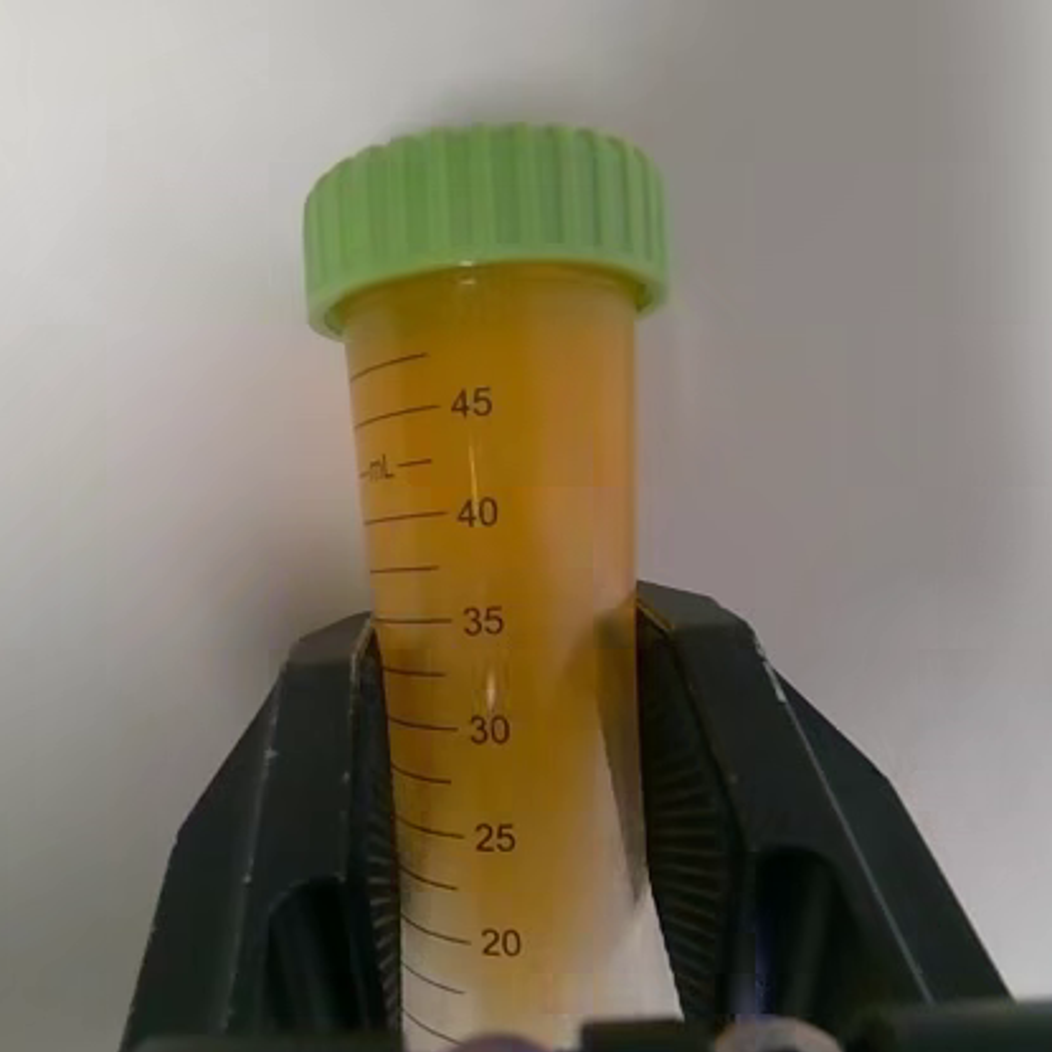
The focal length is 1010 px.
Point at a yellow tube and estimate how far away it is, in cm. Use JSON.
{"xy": [490, 373], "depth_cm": 8.0}
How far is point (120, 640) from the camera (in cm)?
9.8
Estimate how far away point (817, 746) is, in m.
0.072
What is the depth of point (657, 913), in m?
0.090
